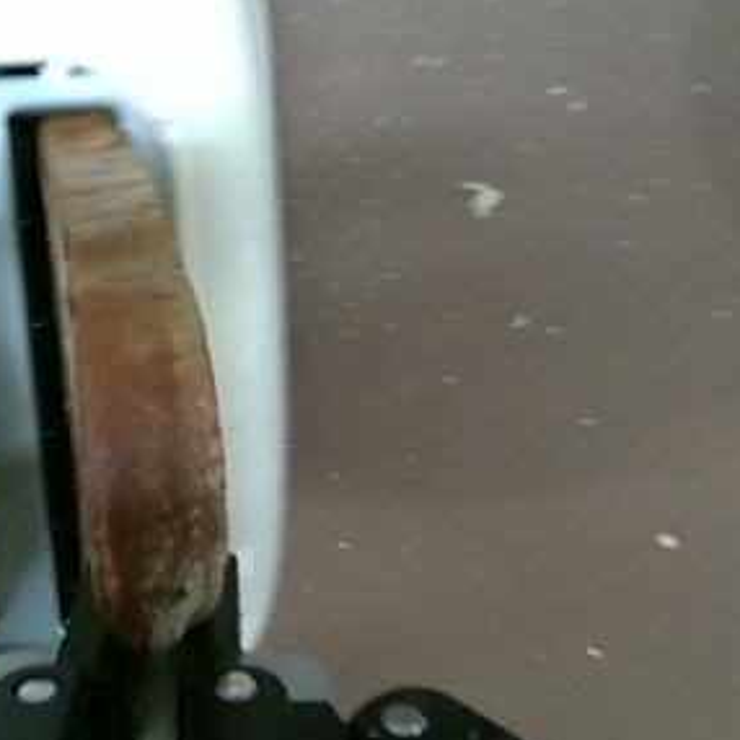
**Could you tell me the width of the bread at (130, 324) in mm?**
20mm.

